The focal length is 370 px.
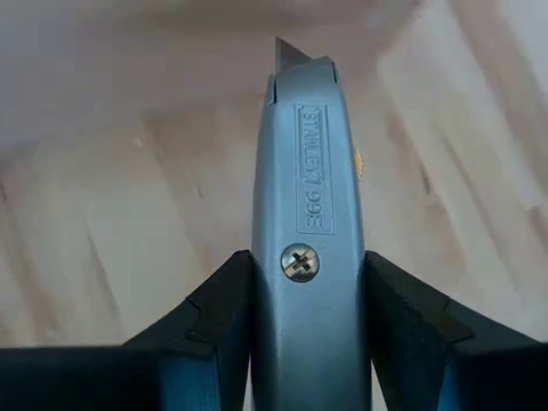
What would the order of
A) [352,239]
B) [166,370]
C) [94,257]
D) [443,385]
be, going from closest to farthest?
[166,370] → [443,385] → [352,239] → [94,257]

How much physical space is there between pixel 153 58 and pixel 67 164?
72 mm

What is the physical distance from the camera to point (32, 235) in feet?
0.591

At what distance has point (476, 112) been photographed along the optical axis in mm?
214

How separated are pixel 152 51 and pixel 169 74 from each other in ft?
0.053

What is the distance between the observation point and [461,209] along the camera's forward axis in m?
0.205

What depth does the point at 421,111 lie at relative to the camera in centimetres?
21.0

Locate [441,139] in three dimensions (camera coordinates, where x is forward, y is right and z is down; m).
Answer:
(0.209, 0.094, -0.037)

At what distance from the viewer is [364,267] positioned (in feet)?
0.307

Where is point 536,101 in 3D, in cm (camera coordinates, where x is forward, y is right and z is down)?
(21.9, 15.5, -6.2)

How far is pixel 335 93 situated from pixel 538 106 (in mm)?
179

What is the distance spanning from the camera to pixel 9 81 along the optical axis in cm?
19.0

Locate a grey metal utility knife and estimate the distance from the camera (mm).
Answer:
(311,161), 98 mm

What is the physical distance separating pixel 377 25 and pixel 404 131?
0.065 m

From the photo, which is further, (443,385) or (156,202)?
(156,202)

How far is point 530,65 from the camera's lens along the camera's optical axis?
22.1cm

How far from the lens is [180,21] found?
203mm

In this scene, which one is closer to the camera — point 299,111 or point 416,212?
point 299,111
